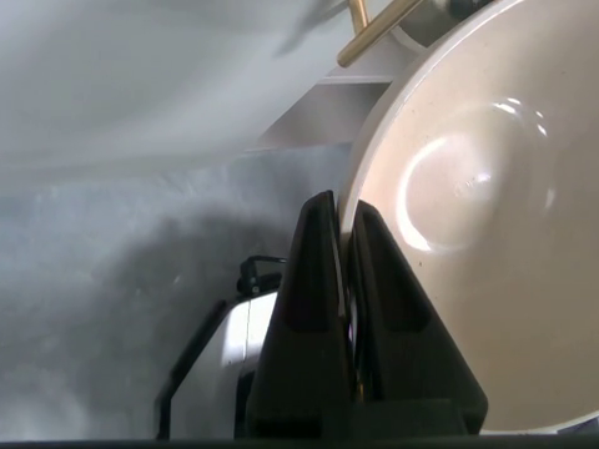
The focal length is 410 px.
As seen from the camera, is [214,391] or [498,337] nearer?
[498,337]

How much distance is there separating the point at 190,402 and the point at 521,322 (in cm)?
47.4

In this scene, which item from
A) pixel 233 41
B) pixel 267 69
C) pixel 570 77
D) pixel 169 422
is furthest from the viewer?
pixel 169 422

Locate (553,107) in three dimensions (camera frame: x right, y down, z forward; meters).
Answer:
(0.103, -0.047, 0.162)

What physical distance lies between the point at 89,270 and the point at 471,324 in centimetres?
67.8

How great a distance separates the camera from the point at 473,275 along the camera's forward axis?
0.18 metres

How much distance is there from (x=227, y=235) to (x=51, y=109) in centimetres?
49.7

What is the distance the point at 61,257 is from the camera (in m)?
0.68

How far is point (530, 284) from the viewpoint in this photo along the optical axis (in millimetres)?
176

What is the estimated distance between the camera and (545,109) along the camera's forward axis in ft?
0.53

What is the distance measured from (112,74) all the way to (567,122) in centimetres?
26.9

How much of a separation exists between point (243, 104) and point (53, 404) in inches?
23.39

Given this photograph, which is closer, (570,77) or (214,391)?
(570,77)

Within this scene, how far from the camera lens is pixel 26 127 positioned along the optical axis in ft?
1.11

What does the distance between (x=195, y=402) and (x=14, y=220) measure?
420 mm

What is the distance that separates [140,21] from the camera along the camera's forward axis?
8.82 inches

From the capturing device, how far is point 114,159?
502 mm

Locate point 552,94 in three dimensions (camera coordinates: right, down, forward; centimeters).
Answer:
(10.0, -5.2, 15.8)

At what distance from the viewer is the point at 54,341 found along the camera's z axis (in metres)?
0.67

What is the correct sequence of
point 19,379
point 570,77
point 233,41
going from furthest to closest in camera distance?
point 19,379 > point 233,41 > point 570,77

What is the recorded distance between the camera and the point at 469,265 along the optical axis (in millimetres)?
179

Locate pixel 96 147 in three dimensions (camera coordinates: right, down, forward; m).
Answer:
(-0.217, -0.082, 0.440)

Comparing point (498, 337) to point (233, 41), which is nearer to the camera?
point (498, 337)
